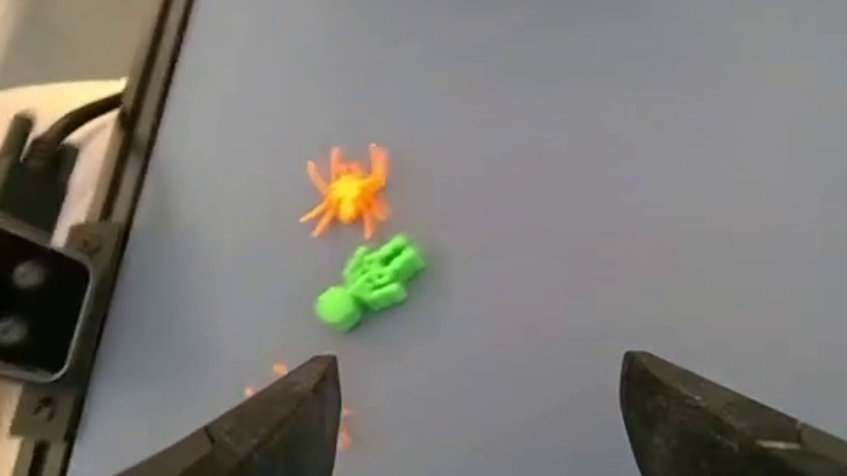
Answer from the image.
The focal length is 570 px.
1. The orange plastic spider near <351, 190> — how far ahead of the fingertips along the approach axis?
about 90 mm
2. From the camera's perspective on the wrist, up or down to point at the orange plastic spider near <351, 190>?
up
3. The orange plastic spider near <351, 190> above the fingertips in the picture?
yes
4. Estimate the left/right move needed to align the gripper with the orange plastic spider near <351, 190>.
left: 35 mm
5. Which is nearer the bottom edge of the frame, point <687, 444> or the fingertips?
point <687, 444>
